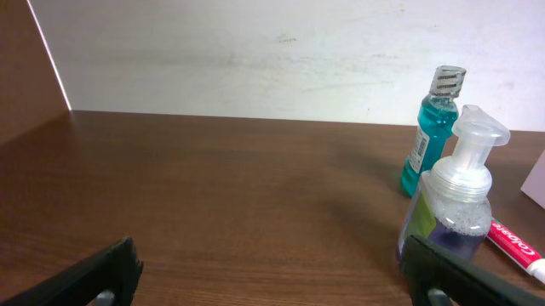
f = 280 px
Input: How far into the scene is the spot at (27, 17), counting from the camera? Tell me briefly.
Output: Depth: 57.4 centimeters.
Input: Tell me how far into the scene the spot at (516, 40) sits, measured from the camera. Tell me briefly.
Output: Approximately 50.7 centimeters.
Input: What distance is the spot at (241, 77) from the camera at? Tell me briefly.
Output: Around 60.0 centimeters.
Input: Please determine how far apart the spot at (249, 209) and the spot at (427, 36) are. Tell me briefly.
Output: Just about 46.7 centimeters.
Input: Please compute the straight-line distance between the spot at (516, 40) and the spot at (235, 189). Answer in a sentence.
Output: They're about 57.9 centimeters apart.
Input: From this vantage point, how far off is the spot at (235, 189)? Answer in a sentence.
Output: I'd estimate 40.5 centimeters.
